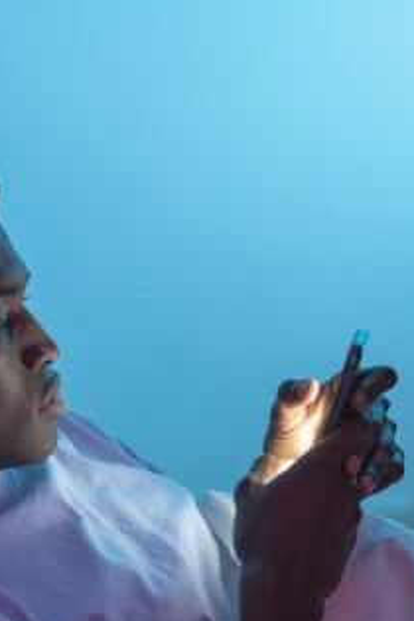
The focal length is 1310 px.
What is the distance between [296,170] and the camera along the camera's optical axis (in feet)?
7.06

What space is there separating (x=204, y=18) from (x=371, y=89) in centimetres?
29

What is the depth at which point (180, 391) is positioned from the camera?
7.02 ft

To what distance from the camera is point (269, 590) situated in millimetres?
999

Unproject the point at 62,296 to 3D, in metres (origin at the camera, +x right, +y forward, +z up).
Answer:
(-0.23, 2.09, 0.02)

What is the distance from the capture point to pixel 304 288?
2.16 metres

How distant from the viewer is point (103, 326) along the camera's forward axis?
6.90ft

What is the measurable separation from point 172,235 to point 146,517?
97 centimetres

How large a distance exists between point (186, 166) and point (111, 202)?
5.3 inches

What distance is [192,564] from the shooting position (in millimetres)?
1131

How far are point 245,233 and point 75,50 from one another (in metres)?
0.40

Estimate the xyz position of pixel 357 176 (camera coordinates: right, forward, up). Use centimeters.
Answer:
(24, 216, 22)

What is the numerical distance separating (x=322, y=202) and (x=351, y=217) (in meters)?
0.06

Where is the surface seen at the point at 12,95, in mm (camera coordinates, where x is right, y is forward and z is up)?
(-302, 2041, 333)

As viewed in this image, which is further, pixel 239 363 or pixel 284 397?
pixel 239 363

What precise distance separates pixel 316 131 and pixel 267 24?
185 mm

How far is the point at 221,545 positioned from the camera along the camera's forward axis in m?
1.21

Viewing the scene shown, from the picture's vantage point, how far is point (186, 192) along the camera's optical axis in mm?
2116

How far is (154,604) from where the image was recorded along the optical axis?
1.05 m

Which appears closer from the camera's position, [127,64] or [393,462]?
[393,462]
